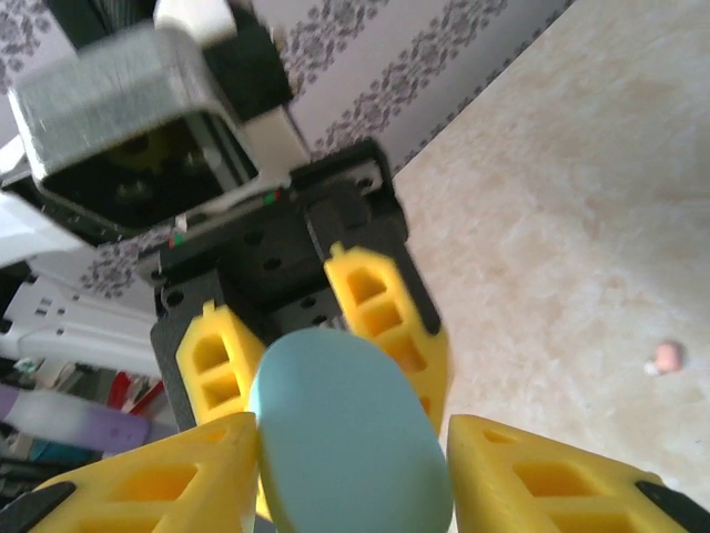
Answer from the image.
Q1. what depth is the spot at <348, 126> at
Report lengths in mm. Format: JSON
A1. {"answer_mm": 685}

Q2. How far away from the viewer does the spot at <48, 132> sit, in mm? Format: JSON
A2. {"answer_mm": 87}

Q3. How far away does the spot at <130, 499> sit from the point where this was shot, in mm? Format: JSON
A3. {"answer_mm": 67}

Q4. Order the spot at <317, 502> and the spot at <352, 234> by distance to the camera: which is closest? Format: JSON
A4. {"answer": "spot at <317, 502>"}

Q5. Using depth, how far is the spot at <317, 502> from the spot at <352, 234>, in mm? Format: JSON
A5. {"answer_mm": 77}

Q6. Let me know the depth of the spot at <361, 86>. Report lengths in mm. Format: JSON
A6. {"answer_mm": 654}

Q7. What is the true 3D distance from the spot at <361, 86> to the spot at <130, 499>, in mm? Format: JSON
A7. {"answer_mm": 667}

